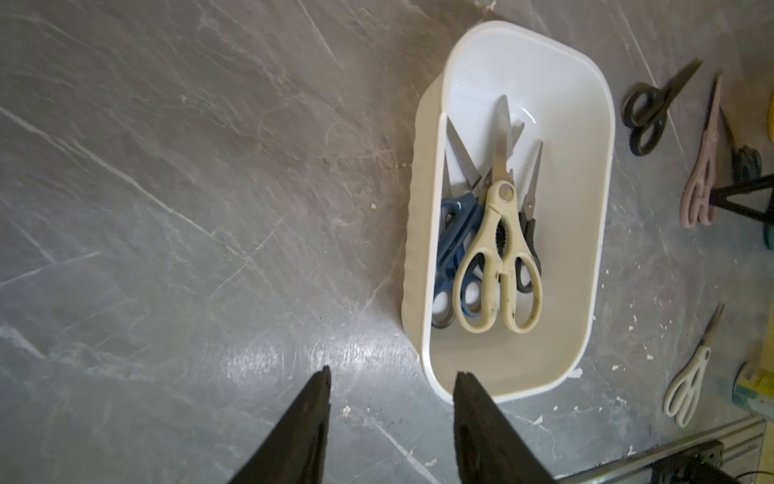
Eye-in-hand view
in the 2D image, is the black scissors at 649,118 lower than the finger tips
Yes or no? no
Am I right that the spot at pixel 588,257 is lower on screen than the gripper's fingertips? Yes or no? no
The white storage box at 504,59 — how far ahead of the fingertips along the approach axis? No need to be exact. around 17 centimetres
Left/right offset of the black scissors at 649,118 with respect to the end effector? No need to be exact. 32 centimetres to the right
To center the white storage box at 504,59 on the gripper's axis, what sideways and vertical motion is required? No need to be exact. 9 centimetres to the right; 11 centimetres up
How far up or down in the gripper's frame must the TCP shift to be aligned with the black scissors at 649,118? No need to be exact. 6 centimetres up
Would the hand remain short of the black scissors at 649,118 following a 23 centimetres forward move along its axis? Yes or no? yes
